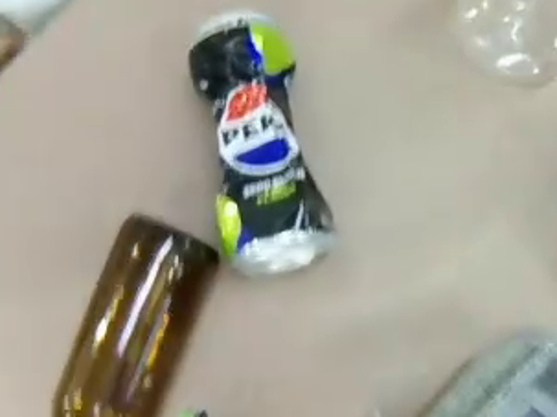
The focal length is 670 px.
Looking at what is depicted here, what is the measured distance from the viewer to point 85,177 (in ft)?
1.271

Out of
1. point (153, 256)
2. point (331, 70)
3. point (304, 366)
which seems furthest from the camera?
point (331, 70)

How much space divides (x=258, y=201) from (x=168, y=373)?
3.90 inches

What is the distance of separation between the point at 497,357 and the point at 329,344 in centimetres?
8.9

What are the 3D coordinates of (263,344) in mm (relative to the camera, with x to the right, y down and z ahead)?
(-9, 73, 355)

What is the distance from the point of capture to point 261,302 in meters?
0.360

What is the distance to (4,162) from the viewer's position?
0.396m

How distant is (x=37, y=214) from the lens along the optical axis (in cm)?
38.5

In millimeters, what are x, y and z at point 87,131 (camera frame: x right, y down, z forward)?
(-117, -47, 394)

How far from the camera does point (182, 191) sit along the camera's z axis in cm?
37.9

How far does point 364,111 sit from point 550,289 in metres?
0.147

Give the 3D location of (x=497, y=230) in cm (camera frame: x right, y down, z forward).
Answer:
(12.1, 1.2, 35.6)

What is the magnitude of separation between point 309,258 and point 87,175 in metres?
0.148

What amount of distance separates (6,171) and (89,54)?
89 millimetres

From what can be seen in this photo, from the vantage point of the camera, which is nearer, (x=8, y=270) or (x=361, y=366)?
(x=361, y=366)

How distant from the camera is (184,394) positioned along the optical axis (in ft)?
1.157

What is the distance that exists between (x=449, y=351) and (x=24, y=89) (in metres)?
0.305

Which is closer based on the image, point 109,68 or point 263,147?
point 263,147

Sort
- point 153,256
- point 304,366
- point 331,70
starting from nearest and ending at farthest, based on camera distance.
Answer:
point 153,256
point 304,366
point 331,70

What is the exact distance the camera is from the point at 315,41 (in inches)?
15.47

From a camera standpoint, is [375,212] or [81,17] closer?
[375,212]

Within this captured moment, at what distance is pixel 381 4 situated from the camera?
1.297ft

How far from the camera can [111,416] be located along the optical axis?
0.311 meters
